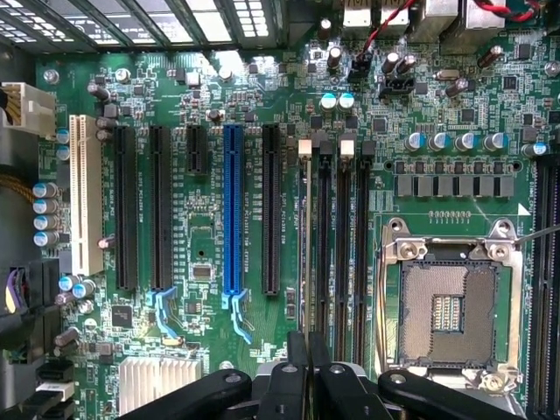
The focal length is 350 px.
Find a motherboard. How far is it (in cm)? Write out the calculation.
Location: (234, 200)
Endpoints: (35, 224), (547, 213)
Size in pixels = √((547 − 35)² + (224 − 213)²) = 512 px
Actual size ≈ 27.7 cm
Depth = focal length × actual size ÷ size in pixels = 350 × 27.7 ÷ 512 = 18.9 cm
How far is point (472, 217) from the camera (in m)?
0.184
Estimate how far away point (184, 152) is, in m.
0.193
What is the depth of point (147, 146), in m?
0.194
